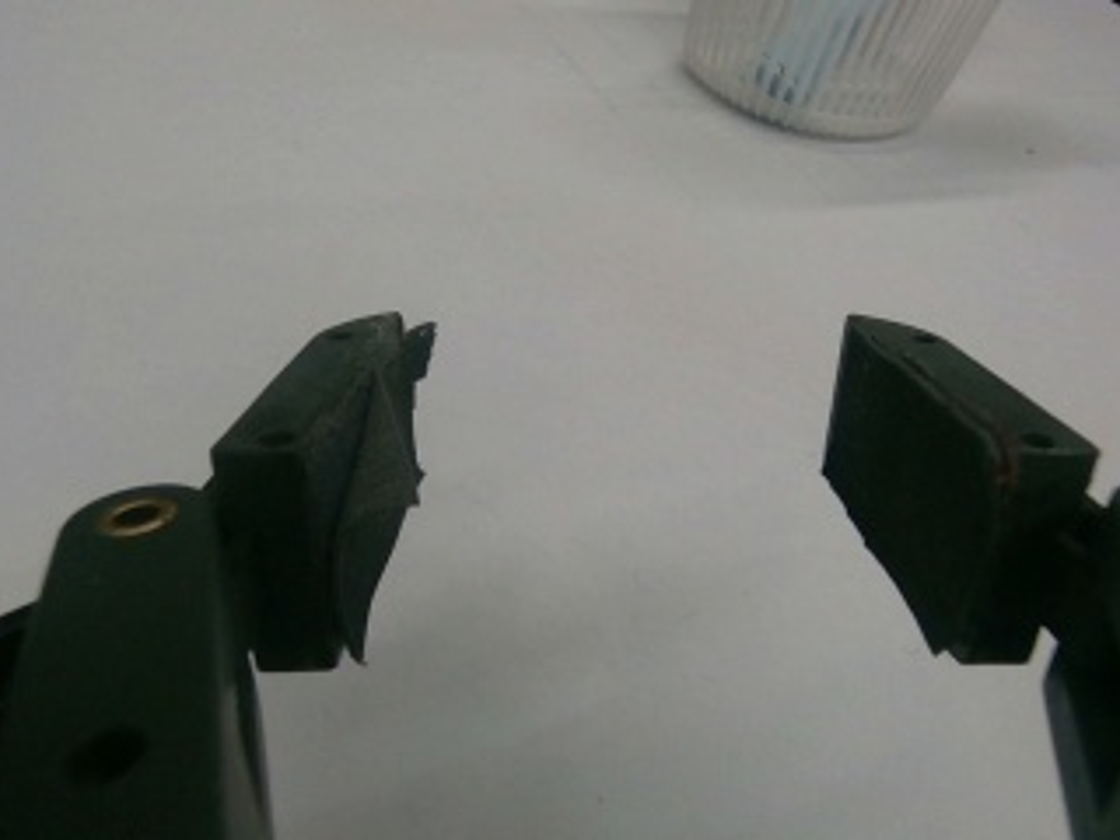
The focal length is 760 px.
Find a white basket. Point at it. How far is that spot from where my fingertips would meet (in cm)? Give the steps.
Where the fingertips would meet: at (618, 387), depth ≈ 10.8 cm
White basket: at (838, 68), depth ≈ 30.2 cm
Forward = object depth - fingertip depth = 30.2 - 10.8 = 19.4 cm
Right of the fingertips ≈ 9.6 cm
Down from the fingertips ≈ -13.6 cm
Total distance = sqrt(forward^2 + right^2 + down^2) = sqrt(19.4^2 + 9.6^2 + (-13.6)^2) = 25.6 cm
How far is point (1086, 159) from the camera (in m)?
0.380
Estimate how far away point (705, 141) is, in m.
0.308
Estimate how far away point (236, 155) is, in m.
0.237
